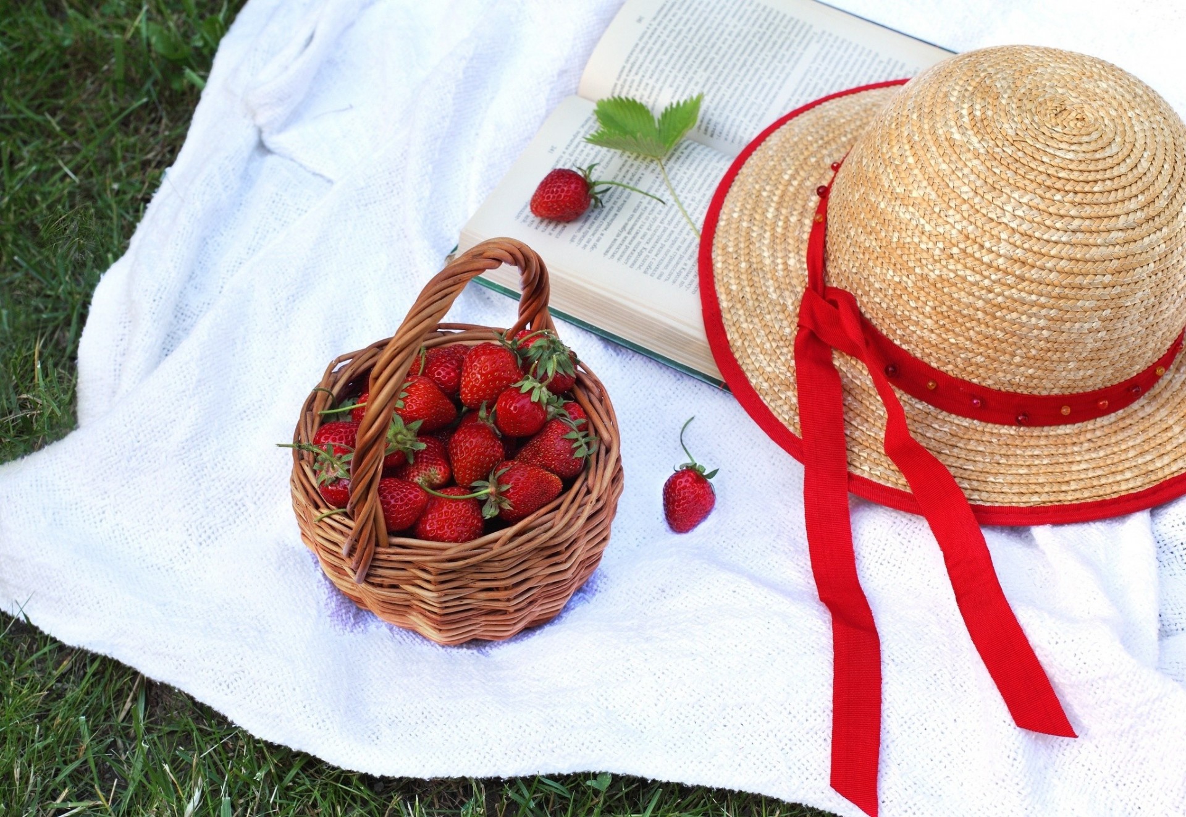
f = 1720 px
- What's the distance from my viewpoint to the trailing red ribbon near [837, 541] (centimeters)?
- Around 98.6 cm.
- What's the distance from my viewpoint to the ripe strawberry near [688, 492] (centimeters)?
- Around 99.8 cm.
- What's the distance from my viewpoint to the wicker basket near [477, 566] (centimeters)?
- Around 86.4 cm.
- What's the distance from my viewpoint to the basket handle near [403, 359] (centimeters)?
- Around 80.5 cm.
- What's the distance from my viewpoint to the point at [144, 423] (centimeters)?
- Around 102.7 cm.
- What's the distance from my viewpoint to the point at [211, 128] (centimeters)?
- Around 117.1 cm.
